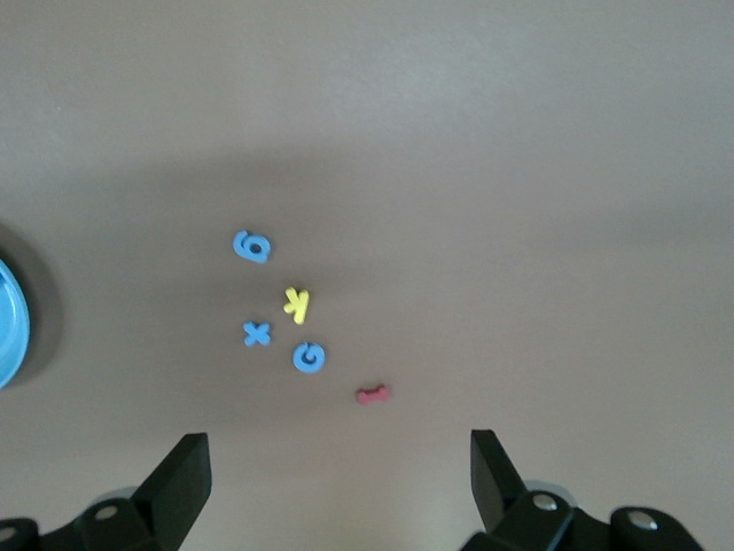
Counting only the direction the gripper points, the blue plate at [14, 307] is ahead of the jaw tips by 261 mm.
From the hand's current position, the blue plate is to the left.
